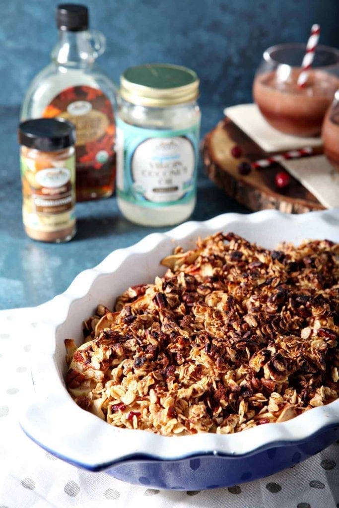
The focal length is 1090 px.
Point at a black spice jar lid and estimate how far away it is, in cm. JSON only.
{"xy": [46, 134], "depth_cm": 94.3}
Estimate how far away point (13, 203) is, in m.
1.080
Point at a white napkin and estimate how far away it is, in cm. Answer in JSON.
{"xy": [265, 130], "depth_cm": 115.6}
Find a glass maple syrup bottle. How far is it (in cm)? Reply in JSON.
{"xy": [79, 99], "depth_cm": 102.9}
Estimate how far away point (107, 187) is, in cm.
108.8
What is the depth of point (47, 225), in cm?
99.1
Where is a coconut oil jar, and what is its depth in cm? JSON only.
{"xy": [157, 143], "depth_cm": 97.9}
